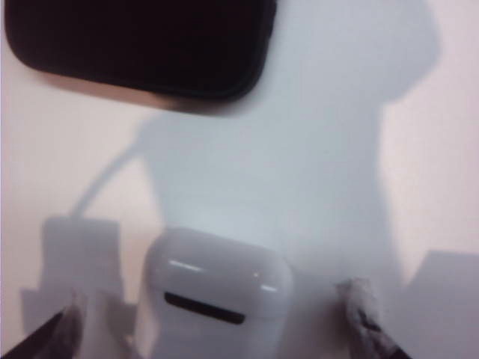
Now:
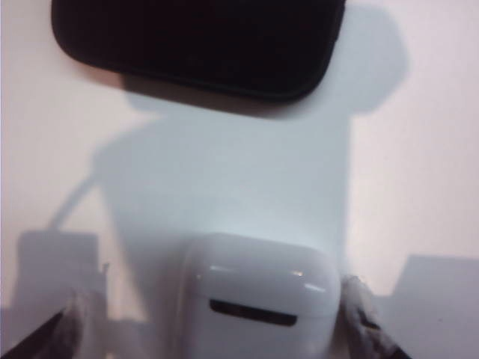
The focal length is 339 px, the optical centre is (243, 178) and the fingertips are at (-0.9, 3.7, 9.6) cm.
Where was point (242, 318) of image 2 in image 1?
[194, 313]
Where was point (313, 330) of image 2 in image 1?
[259, 330]
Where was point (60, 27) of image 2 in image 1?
[13, 37]
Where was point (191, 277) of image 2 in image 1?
[151, 270]
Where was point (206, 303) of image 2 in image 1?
[161, 296]
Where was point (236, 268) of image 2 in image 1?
[193, 265]
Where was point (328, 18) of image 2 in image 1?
[262, 17]
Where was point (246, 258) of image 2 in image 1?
[203, 255]
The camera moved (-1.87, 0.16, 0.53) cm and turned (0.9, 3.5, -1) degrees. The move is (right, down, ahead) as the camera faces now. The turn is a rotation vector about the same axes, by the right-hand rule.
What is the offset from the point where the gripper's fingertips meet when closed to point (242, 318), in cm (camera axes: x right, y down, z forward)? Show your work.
Match in image 1: (194, 313)
Lens distortion: small
Corrected for the turn = (194, 313) rotated by (-0.9, -3.5, 1) degrees = (170, 320)
Disparity in x = 170 − 242 = -72 px
Pixels from centre = 170 − 243 = -73 px
Depth = (focal length × move right − pixels from centre × move ahead) ÷ disparity = (339 × (-1.87) − (-73) × 0.53) ÷ (-72) = (-633.93 − (-38.69)) ÷ (-72) = -595.24 ÷ (-72) = 8.3 cm
Right of the camera = (x − centre x) × depth ÷ focal length = (242 − 243) × 8.3 ÷ 339 = 0.0 cm
Down from the camera = (y − centre y) × depth ÷ focal length = (318 − 178) × 8.3 ÷ 339 = 3.4 cm
Offset = (right, down, depth) − fingertips = (0.0, 3.4, 8.3) − (-0.9, 3.7, 9.6) = (0.9, -0.3, -1.3) cm
Between the fingers? yes
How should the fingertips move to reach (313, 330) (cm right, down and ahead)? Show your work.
Match in image 1: (259, 330)
Lens distortion: small
Corrected for the turn = (259, 330) rotated by (-0.9, -3.5, 1) degrees = (236, 336)
Disparity in x = 236 − 313 = -77 px
Pixels from centre = 236 − 243 = -7 px
Depth = (focal length × move right − pixels from centre × move ahead) ÷ disparity = (339 × (-1.87) − (-7) × 0.53) ÷ (-77) = (-633.93 − (-3.71)) ÷ (-77) = -630.22 ÷ (-77) = 8.2 cm
Right of the camera = (x − centre x) × depth ÷ focal length = (313 − 243) × 8.2 ÷ 339 = 1.7 cm
Down from the camera = (y − centre y) × depth ÷ focal length = (330 − 178) × 8.2 ÷ 339 = 3.7 cm
Offset = (right, down, depth) − fingertips = (1.7, 3.7, 8.2) − (-0.9, 3.7, 9.6) = (2.6, 0.0, -1.4) cm
Between the fingers? maybe
